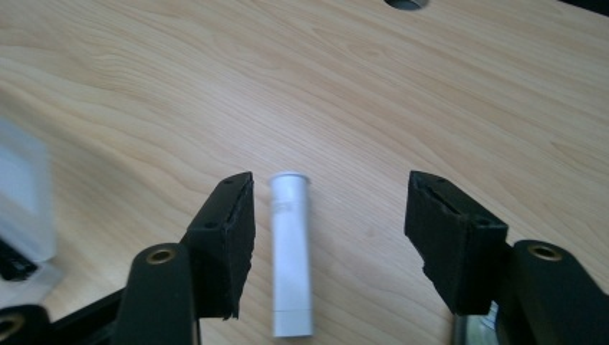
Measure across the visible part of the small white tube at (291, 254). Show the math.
Physical span ≈ 1.9 cm
Endpoints: (273, 255), (309, 254)
Span in the image = √((309 - 273)² + (255 - 254)²) = 36 px
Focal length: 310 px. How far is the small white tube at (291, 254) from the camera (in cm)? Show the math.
Distance from the camera = focal length · physical span / span in the image = 310 · 1.9 / 36 = 16.4 cm
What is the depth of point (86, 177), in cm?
21.3
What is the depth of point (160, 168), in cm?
21.7
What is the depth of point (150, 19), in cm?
29.5
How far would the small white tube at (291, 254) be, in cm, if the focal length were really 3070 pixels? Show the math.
Distance from the camera = focal length · physical span / span in the image = 3070 · 1.9 / 36 = 162.0 cm
